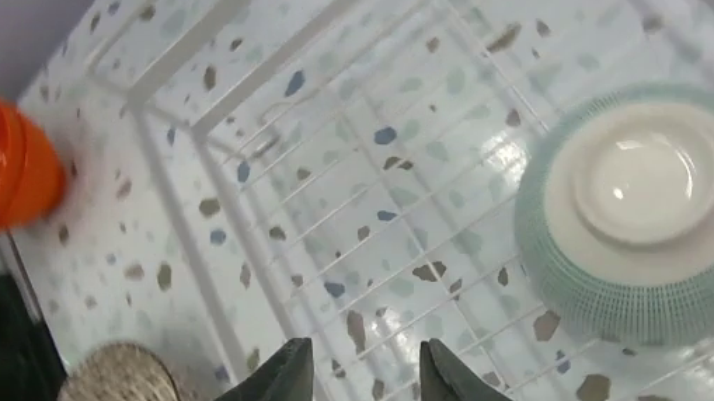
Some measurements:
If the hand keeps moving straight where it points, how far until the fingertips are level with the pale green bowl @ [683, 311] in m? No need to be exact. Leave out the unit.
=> 0.04
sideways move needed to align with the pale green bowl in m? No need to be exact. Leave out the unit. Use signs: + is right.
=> +0.12
